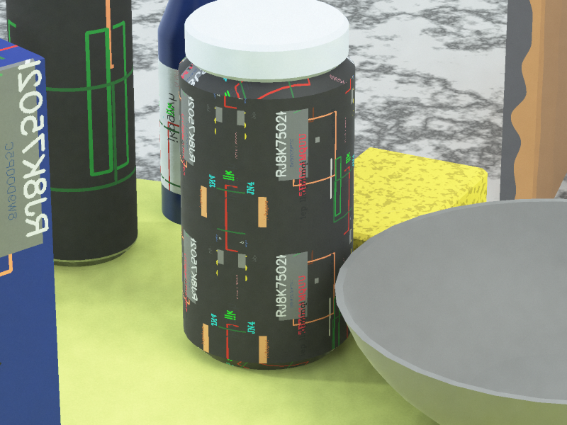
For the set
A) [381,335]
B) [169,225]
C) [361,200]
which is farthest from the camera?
[169,225]

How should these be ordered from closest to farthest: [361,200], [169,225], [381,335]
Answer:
1. [381,335]
2. [361,200]
3. [169,225]

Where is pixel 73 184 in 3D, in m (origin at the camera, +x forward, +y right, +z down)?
(0.990, -0.090, -0.012)

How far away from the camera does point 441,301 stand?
93.0 centimetres

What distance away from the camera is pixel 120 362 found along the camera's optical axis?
3.043 ft

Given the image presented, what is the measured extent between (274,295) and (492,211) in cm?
10.5

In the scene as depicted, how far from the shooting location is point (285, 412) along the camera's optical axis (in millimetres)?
889

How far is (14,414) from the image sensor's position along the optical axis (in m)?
0.753

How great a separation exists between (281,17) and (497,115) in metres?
2.333

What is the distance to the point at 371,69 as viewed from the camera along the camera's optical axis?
337.5 cm

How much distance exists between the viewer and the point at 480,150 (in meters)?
3.089

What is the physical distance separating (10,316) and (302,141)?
0.178 m

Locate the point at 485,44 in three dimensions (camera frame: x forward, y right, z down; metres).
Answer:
(3.473, 0.302, -0.252)

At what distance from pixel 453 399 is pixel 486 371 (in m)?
0.102

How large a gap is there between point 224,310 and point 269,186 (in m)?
0.058

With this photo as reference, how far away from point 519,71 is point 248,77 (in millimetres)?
1870

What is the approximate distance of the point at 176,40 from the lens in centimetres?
101.6

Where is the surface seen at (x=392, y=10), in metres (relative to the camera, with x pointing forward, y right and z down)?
(3.617, 0.170, -0.316)

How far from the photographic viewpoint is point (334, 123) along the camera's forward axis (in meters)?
0.885

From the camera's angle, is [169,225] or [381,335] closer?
[381,335]

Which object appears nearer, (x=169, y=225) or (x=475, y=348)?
(x=475, y=348)

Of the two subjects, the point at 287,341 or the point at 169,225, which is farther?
the point at 169,225

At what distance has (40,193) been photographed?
2.401 feet
